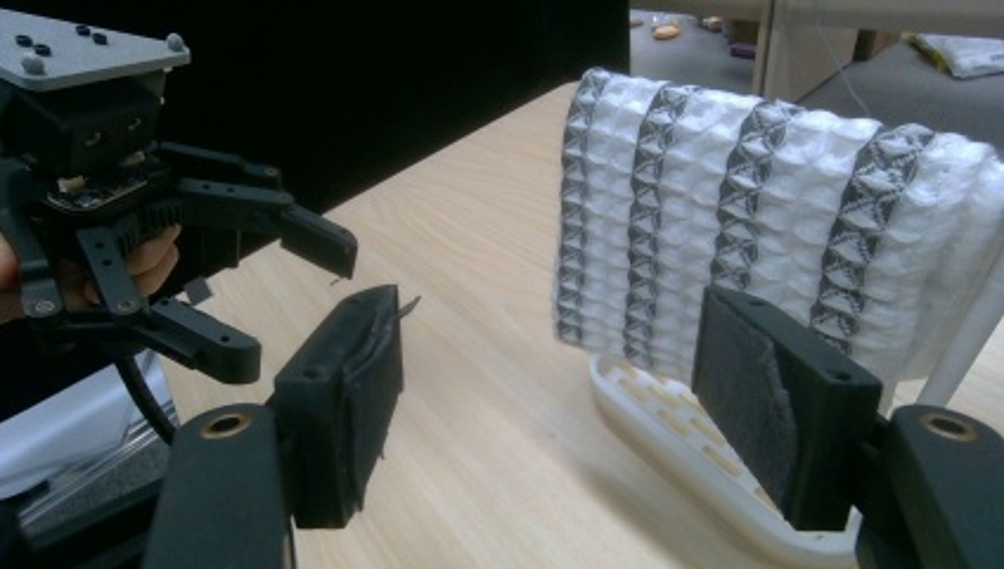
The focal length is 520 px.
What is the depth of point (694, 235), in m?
0.185
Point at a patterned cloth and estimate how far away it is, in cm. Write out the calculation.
Position in the image: (780, 200)
Edge pixels: (563, 211), (980, 284)
Apparent size = √((980 - 563)² + (284 - 211)²) = 423 px
Actual size ≈ 13.8 cm
Depth = focal length × actual size / apparent size = 520 × 13.8 / 423 = 17.0 cm
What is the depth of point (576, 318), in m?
0.245
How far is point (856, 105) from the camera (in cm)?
161.4
